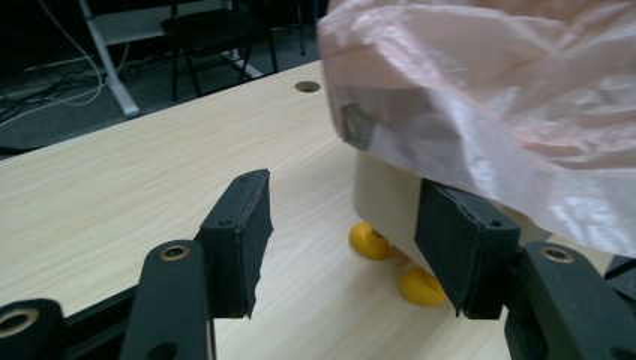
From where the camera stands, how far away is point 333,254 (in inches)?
13.77

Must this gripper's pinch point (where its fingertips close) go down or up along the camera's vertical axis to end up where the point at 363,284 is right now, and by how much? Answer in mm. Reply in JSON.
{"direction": "down", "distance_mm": 96}

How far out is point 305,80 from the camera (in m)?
0.656

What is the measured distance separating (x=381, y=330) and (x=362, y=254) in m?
0.081

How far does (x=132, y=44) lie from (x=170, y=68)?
0.254 m

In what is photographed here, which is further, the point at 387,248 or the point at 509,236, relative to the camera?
the point at 387,248

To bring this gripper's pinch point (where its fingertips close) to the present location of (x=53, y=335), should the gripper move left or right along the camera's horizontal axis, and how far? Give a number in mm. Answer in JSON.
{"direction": "left", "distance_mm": 53}

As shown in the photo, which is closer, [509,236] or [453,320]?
[509,236]

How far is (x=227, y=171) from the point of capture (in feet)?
1.445

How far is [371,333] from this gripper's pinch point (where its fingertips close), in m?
0.221

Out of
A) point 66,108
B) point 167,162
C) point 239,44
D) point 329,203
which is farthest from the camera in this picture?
point 66,108

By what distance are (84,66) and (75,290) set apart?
2160 mm

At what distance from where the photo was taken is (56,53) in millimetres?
1840

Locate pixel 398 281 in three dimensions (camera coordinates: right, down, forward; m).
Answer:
(0.081, 0.102, 0.329)

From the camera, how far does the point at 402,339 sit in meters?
0.285

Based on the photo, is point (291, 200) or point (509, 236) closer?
point (509, 236)

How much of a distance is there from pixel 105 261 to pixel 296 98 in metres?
0.398

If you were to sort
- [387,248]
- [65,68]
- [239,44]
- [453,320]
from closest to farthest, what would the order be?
1. [453,320]
2. [387,248]
3. [239,44]
4. [65,68]

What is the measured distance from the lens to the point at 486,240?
7.0cm

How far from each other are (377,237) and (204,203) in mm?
209

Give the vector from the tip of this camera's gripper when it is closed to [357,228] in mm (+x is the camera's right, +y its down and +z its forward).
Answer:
(34, 45, 242)

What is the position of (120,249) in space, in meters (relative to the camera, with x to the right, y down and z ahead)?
(-0.207, 0.073, 0.340)

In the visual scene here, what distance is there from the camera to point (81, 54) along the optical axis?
6.262ft

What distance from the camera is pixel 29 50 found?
5.779 feet

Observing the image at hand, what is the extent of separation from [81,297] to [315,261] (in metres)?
0.222

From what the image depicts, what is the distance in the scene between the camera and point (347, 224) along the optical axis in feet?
1.251

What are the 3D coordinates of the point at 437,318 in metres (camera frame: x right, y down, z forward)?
(0.111, 0.129, 0.301)
